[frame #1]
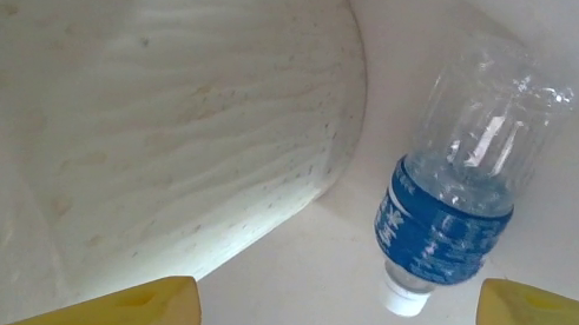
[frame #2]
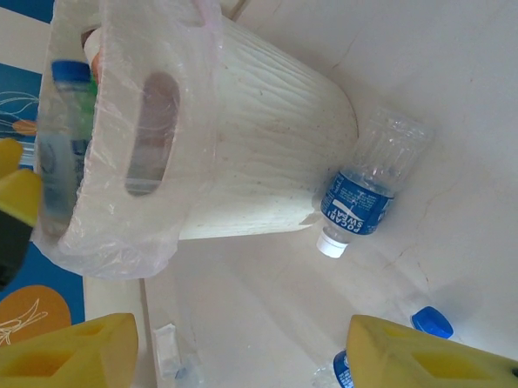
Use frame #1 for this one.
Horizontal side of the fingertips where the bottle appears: right
